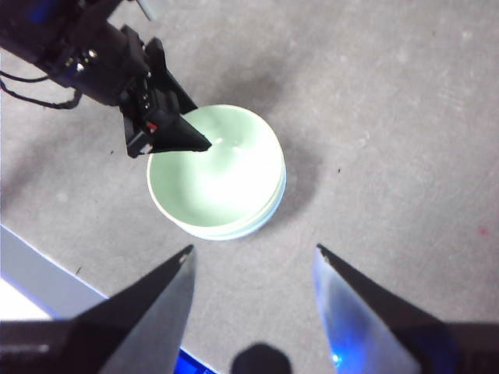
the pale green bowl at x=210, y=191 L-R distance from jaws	51 millimetres left.
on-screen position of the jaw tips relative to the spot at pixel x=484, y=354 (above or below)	Above.
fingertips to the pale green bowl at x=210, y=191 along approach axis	257 millimetres.
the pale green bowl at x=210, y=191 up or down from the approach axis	Down.
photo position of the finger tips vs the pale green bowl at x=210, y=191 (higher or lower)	Lower.
